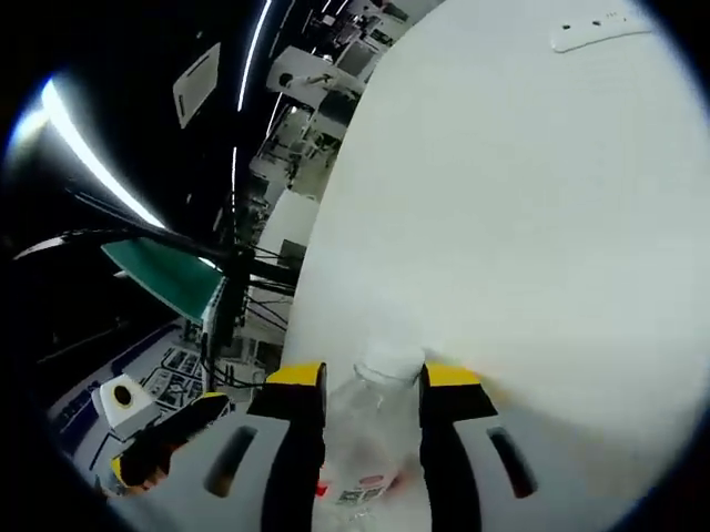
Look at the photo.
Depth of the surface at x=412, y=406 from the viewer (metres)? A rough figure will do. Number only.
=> 0.12
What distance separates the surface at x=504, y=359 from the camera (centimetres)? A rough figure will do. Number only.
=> 9
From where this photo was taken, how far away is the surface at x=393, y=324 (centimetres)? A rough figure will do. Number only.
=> 16
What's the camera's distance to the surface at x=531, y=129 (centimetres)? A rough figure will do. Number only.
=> 10
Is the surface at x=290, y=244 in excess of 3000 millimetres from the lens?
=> Nope
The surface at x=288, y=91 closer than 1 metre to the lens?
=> Nope
